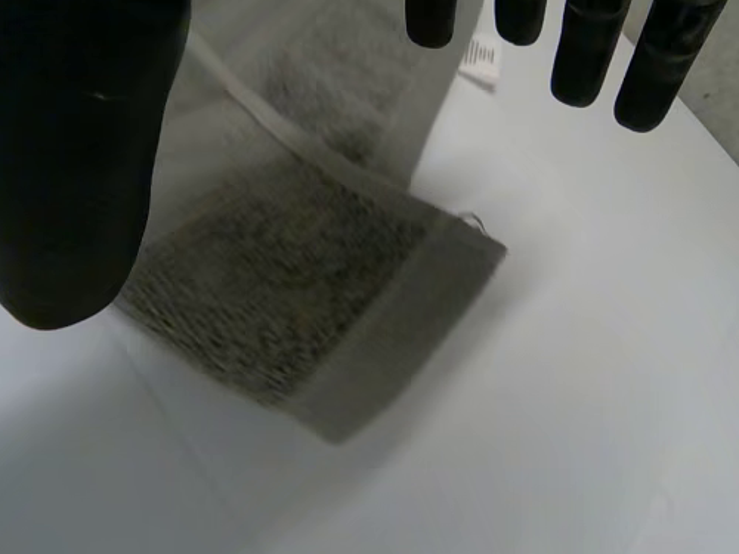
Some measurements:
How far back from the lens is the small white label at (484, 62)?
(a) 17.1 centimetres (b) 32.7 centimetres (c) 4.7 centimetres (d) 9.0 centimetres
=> b
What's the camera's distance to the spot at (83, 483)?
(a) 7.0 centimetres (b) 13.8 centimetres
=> b
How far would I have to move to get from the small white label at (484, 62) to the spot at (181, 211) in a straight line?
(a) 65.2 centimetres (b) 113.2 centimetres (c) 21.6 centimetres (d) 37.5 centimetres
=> c
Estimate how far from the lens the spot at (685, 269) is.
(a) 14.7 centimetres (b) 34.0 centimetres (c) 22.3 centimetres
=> b
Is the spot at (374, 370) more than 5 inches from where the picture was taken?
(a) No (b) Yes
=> b
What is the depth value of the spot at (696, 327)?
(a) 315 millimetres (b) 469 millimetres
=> a
